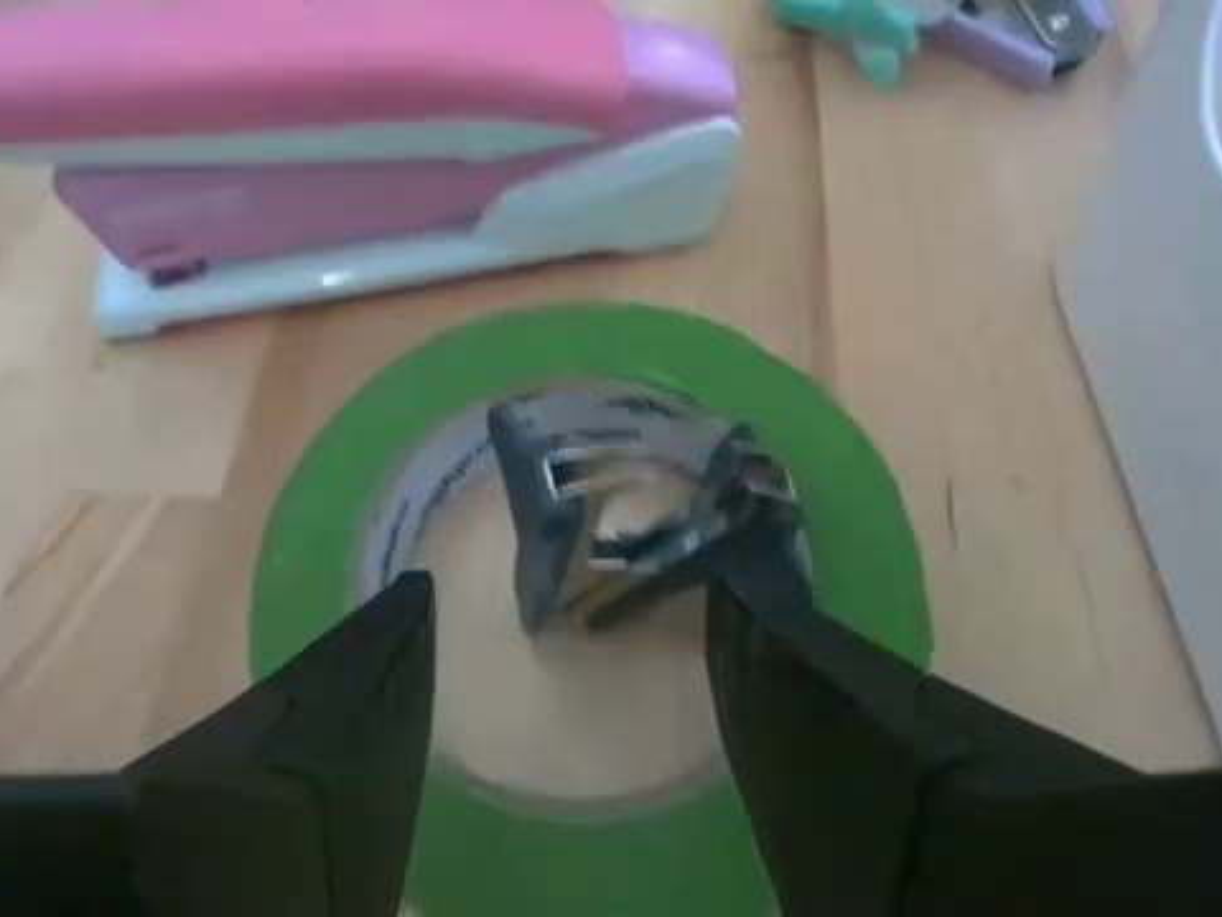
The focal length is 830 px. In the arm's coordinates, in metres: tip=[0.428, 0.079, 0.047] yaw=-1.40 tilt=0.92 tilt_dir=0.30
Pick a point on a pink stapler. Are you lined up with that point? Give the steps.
Pink stapler: at (311, 151)
Spot straight below the gripper: (603, 714)
Error right in the image ≈ -0.052 m
Error up in the image ≈ 0.105 m
Image right, in the arm's axes = (cos(yaw), sin(yaw)) = (cos(-1.40), sin(-1.40)) = (0.170, -0.985)
Image up, in the arm's axes = (-sin(yaw), cos(yaw)) = (0.985, 0.170)
Move = error right · image right + error up · image up = -0.052 · (0.170, -0.985) + 0.105 · (0.985, 0.170) = (0.095, 0.069) m
Target = tip + move = (0.428, 0.079) + (0.095, 0.069) = (0.523, 0.148) m
Length of the move = √(0.095² + 0.069²) = 0.117 m
Lined up (within 0.02 m)? 0.117 ≥ 0.02, so no
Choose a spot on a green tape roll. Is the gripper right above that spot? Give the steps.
Green tape roll: at (502, 864)
Spot straight below the gripper: (603, 714)
Error right in the image ≈ -0.015 m
Error up in the image ≈ -0.028 m
Image right, in the arm's axes = (cos(yaw), sin(yaw)) = (cos(-1.40), sin(-1.40)) = (0.170, -0.985)
Image up, in the arm's axes = (-sin(yaw), cos(yaw)) = (0.985, 0.170)
Move = error right · image right + error up · image up = -0.015 · (0.170, -0.985) + (-0.028) · (0.985, 0.170) = (-0.030, 0.010) m
Target = tip + move = (0.428, 0.079) + (-0.030, 0.010) = (0.398, 0.089) m
Length of the move = √((-0.030)² + 0.010²) = 0.032 m
Lined up (within 0.02 m)? 0.032 ≥ 0.02, so no
